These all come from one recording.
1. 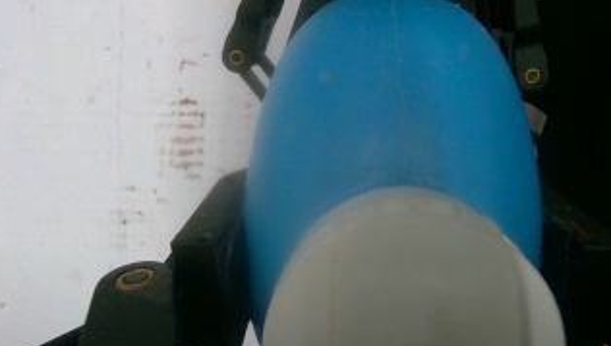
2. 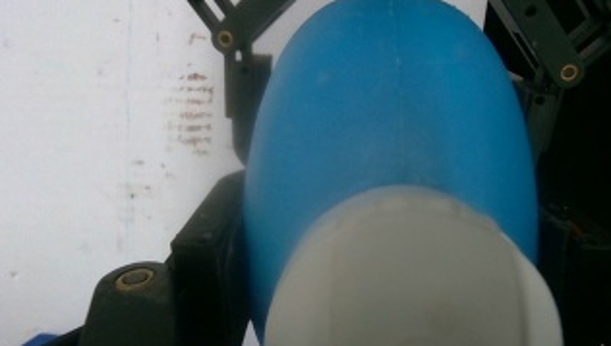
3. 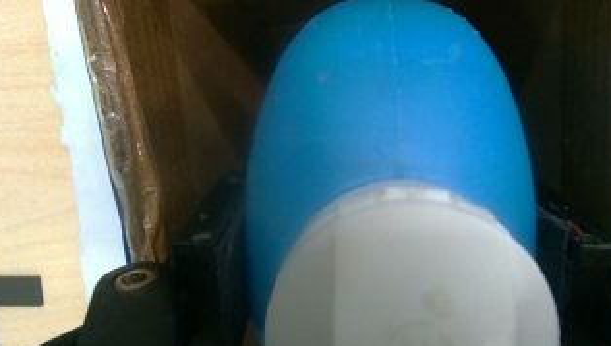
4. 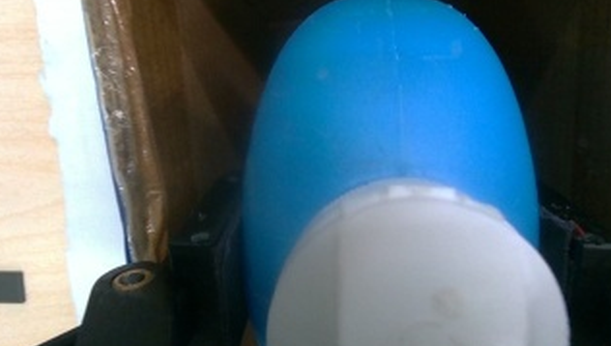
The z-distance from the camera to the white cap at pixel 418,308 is 52 millimeters.
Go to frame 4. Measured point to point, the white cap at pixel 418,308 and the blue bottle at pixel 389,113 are 31 millimeters apart.
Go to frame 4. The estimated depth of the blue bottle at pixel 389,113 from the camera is 67 millimeters.
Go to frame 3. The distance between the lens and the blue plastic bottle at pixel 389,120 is 67 millimeters.
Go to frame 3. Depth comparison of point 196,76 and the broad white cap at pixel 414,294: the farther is point 196,76.
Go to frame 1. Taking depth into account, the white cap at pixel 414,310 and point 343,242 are 12 millimeters apart.
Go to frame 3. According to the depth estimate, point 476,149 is 68 millimeters from the camera.
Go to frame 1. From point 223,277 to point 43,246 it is 411 millimeters.
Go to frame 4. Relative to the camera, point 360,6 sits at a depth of 78 millimeters.
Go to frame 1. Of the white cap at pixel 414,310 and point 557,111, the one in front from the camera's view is the white cap at pixel 414,310.
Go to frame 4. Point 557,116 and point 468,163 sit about 51 millimeters from each other.
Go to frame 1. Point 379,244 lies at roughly 53 millimeters from the camera.
